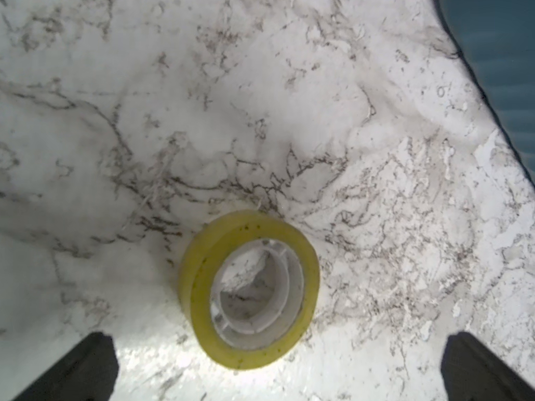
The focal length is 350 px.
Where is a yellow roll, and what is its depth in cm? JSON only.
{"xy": [243, 349], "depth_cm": 11.5}
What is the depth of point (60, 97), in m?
0.10
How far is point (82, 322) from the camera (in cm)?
10.8
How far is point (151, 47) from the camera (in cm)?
11.4
